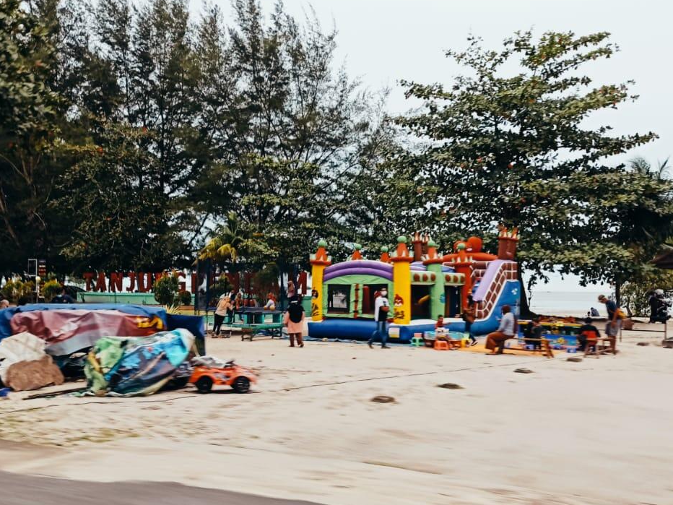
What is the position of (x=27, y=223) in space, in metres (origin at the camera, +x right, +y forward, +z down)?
(-16.83, 44.24, -1.56)

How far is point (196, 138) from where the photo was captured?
43941 mm

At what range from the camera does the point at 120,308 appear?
1525 centimetres

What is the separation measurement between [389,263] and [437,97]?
11780mm

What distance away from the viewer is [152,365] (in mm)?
13368

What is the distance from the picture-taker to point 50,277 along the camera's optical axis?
4315 centimetres

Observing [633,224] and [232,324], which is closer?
[633,224]

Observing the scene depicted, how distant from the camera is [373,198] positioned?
38.5 meters

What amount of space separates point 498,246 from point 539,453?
24.2 meters

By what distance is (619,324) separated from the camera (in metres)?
16.8

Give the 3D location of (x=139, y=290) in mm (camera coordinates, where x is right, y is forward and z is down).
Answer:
(-10411, 42818, 1996)

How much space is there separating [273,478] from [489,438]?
3.29 meters

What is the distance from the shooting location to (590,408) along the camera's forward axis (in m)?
11.1

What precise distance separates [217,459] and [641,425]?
4.81m

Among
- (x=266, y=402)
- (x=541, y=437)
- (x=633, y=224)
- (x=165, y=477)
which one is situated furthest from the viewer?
(x=633, y=224)

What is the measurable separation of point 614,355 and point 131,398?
10350 mm

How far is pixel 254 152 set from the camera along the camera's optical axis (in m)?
43.0

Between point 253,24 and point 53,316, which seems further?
point 253,24

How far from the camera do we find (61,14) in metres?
45.4

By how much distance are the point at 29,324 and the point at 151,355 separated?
2.59 meters

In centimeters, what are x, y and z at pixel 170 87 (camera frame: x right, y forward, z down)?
(-925, 4569, -918)

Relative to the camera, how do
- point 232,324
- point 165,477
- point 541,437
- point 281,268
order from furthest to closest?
1. point 281,268
2. point 232,324
3. point 541,437
4. point 165,477

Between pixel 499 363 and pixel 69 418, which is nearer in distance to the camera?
pixel 69 418
